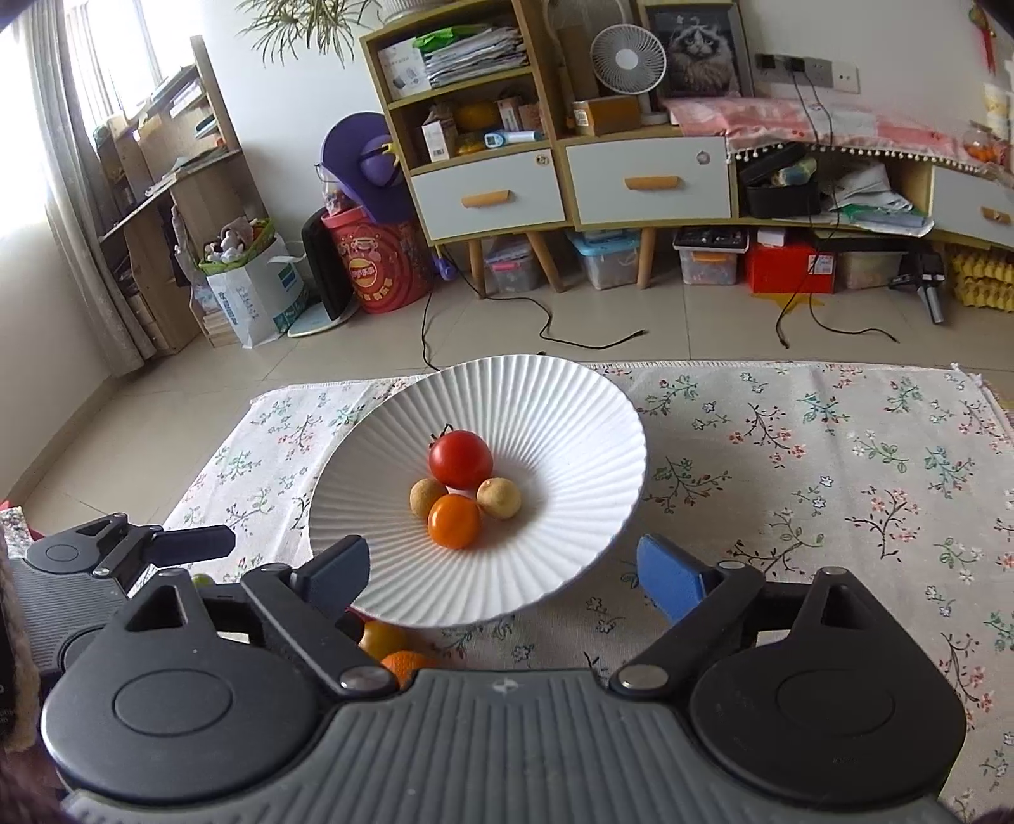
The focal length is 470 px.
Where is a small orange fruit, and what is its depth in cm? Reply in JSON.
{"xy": [455, 519], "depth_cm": 26.6}
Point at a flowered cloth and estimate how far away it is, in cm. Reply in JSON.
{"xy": [790, 470], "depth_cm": 26.4}
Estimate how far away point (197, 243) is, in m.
1.342
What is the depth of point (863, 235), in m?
0.808
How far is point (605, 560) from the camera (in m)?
0.257
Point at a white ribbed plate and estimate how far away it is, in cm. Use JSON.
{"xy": [561, 430], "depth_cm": 30.6}
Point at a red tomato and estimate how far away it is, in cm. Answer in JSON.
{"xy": [459, 456], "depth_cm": 29.5}
